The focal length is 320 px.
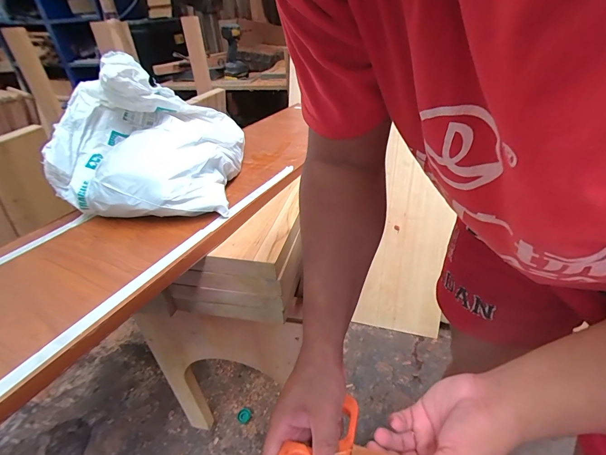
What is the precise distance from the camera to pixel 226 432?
3.021 ft

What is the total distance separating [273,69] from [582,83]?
5.243ft

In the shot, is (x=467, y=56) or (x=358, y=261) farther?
(x=358, y=261)

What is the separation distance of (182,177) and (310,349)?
322mm

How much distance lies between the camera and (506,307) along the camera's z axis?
44.4cm

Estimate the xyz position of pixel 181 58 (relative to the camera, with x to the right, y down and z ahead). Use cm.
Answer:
(-64.2, -89.4, 168.9)

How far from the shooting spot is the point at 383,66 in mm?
246

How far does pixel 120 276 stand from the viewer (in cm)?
40.5

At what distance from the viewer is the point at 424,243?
3.664ft

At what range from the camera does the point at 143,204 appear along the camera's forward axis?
48.2cm

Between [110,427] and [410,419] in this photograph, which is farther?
[110,427]

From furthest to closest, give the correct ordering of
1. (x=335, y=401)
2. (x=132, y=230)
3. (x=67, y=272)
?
(x=132, y=230) > (x=67, y=272) > (x=335, y=401)

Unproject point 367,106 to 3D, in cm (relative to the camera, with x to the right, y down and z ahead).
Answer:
(5.7, -10.7, 28.2)

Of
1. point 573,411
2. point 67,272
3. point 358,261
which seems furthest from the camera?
point 67,272

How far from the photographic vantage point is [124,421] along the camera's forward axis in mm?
970

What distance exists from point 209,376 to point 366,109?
3.508 feet

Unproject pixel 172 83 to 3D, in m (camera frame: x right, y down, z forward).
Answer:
(-0.703, -0.778, 1.720)

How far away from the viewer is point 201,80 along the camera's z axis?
1.31m

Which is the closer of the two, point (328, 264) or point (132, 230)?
point (328, 264)

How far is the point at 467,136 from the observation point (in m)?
0.23

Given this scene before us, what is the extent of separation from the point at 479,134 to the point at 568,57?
0.08m

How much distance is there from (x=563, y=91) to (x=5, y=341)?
506 millimetres

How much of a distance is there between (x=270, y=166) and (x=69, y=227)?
14.75 inches
